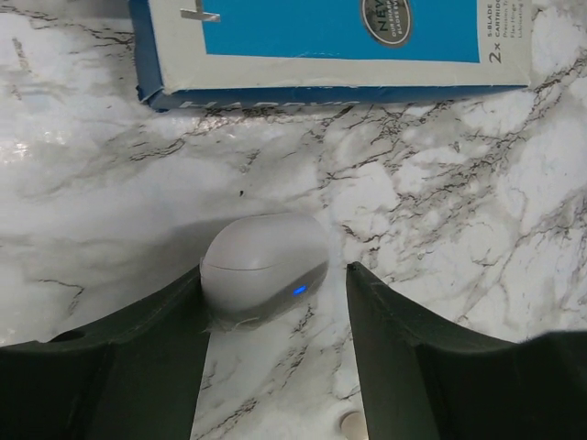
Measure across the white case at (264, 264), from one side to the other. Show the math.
Real size ≈ 3.8 cm
Opposite edges: (261, 216), (269, 318)
Size in pixels = √((269 - 261)² + (318 - 216)²) = 102 px
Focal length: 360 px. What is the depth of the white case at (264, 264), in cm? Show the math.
Depth = focal length · real size / size in pixels = 360 · 3.8 / 102 = 13.4 cm
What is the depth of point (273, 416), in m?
0.180
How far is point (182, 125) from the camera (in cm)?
14.0
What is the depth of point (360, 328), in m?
0.114
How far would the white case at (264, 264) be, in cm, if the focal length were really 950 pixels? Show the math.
Depth = focal length · real size / size in pixels = 950 · 3.8 / 102 = 35.4 cm
